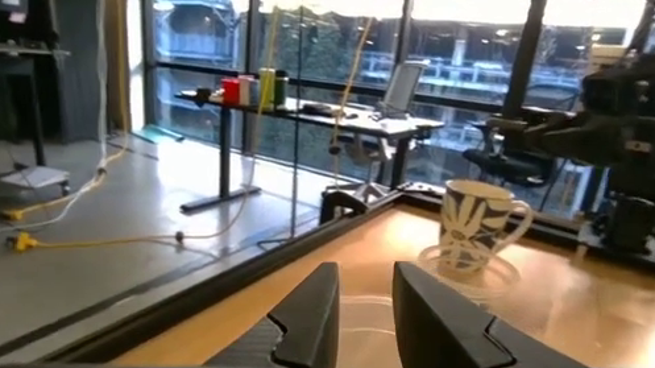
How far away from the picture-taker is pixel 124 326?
353mm

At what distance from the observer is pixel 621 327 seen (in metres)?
0.47

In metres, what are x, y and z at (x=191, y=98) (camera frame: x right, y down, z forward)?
(-0.840, -0.526, 2.637)

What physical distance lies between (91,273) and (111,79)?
3.08 meters

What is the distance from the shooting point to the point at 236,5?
162.96 inches

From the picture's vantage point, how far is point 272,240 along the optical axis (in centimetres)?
262.8

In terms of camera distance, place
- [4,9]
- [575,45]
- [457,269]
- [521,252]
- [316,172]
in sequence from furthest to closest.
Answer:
[316,172]
[575,45]
[4,9]
[521,252]
[457,269]

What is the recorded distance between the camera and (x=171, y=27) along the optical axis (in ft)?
14.89

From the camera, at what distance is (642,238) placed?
63.2 centimetres

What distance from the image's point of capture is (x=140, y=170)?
367.9 cm

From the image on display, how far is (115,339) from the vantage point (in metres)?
0.34

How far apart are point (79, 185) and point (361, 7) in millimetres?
2628

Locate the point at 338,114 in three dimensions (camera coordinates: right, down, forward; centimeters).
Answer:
(5.4, -37.2, 232.0)

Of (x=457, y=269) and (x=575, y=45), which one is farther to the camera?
(x=575, y=45)

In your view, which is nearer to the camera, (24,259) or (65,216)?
(24,259)

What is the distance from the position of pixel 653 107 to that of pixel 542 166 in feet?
7.33

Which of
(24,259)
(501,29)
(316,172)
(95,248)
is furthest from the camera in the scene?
(316,172)

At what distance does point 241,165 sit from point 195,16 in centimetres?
168.6

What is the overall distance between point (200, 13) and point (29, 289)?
3.33m

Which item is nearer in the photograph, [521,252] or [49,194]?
[521,252]

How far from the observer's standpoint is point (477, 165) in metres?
2.96

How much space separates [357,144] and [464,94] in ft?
3.49

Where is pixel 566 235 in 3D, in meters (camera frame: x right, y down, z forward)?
(0.385, 0.084, 0.693)
